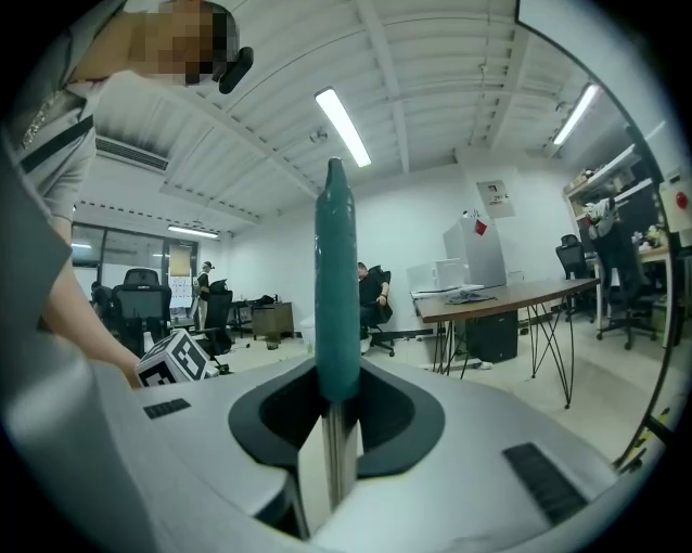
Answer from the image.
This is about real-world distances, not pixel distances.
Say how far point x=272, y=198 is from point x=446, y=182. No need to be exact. Estimated: 10 ft.
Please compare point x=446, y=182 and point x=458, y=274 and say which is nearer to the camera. Point x=458, y=274, by the look of it.
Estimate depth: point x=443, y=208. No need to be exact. Maybe 7 ft.
